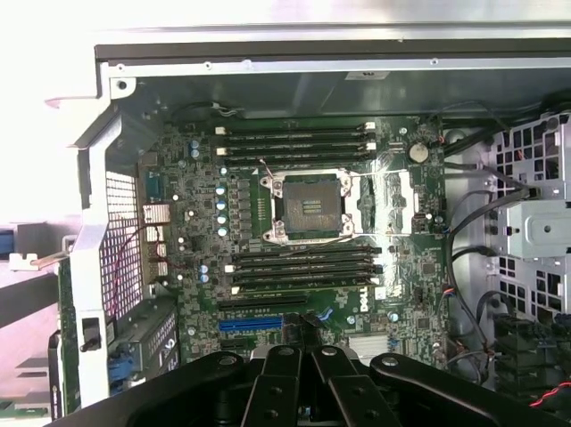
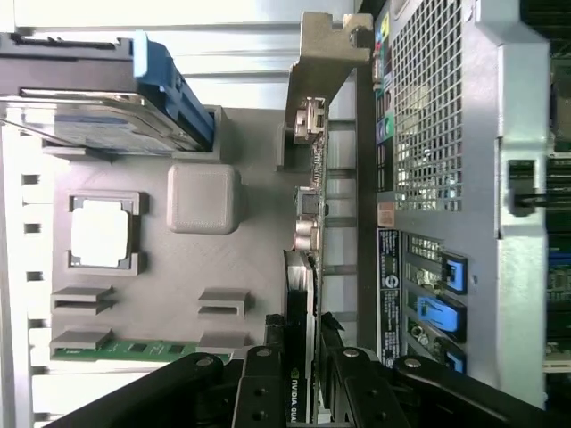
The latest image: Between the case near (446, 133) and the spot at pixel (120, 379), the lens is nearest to the case near (446, 133).
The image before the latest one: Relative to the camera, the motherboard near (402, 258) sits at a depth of 368 millimetres.
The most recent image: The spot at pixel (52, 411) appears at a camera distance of 289 millimetres.
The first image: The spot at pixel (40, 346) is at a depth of 359 millimetres.
